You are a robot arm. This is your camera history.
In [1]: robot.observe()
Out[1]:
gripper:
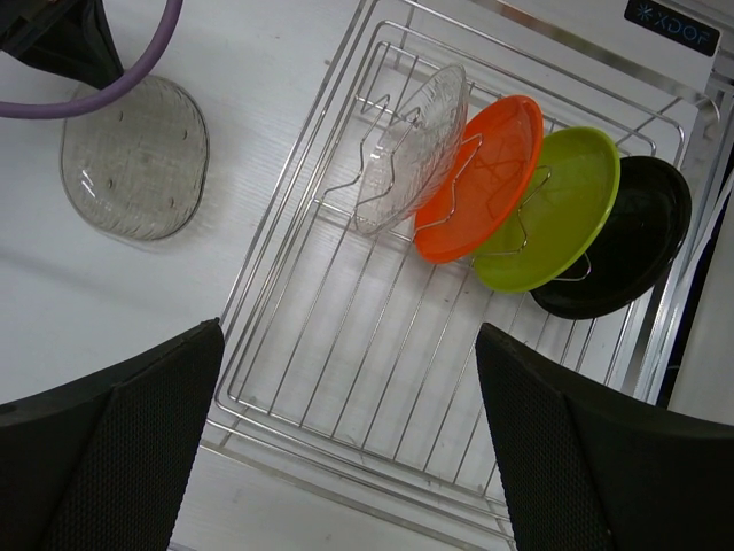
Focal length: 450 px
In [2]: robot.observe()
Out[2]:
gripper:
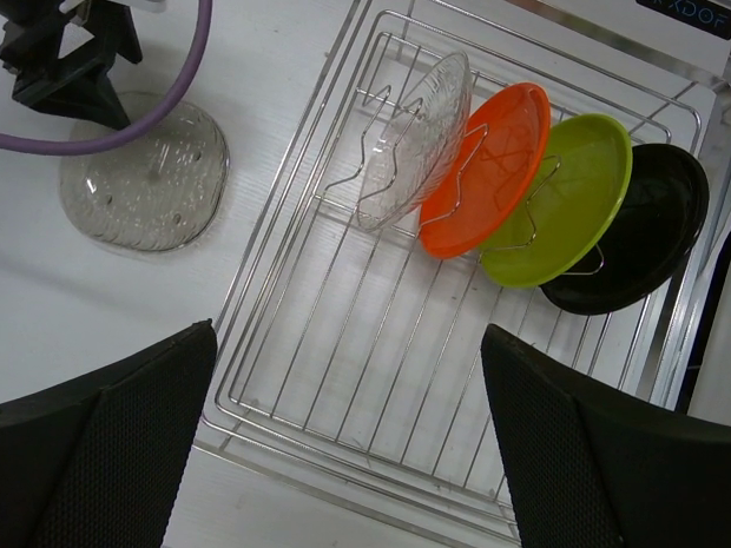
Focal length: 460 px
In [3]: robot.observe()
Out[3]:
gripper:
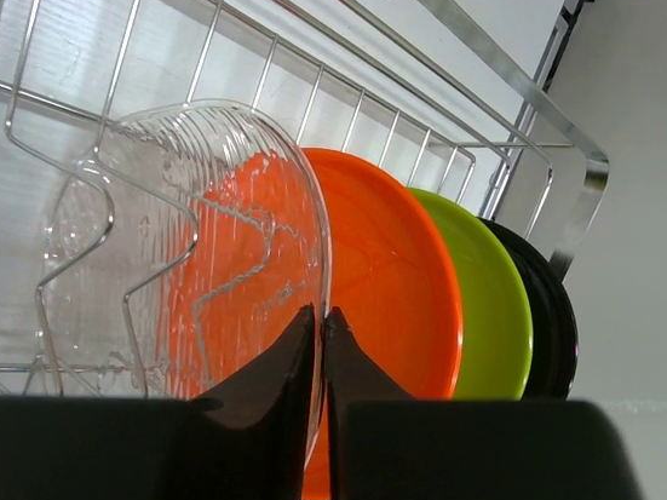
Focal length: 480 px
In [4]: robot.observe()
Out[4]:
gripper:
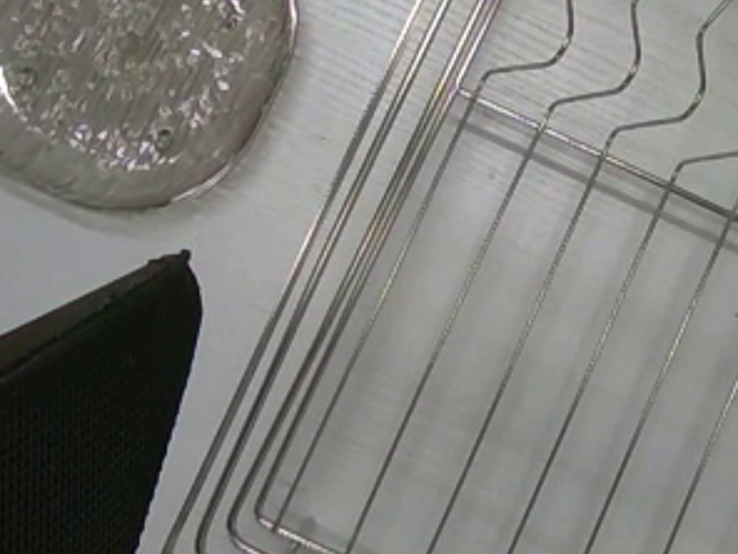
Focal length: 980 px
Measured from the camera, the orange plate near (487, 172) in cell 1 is 361 millimetres away.
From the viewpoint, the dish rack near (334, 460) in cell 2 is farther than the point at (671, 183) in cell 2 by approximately 82 millimetres.
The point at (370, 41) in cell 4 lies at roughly 438 millimetres from the camera.
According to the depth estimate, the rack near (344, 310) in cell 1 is 434 millimetres from the camera.
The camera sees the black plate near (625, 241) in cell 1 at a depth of 348 millimetres.
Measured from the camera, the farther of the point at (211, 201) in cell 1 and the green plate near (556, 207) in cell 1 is the point at (211, 201) in cell 1.
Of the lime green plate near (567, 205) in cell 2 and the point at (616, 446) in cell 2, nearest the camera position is the point at (616, 446) in cell 2.
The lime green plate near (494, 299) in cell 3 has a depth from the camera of 225 millimetres.
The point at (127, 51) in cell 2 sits 413 millimetres from the camera.
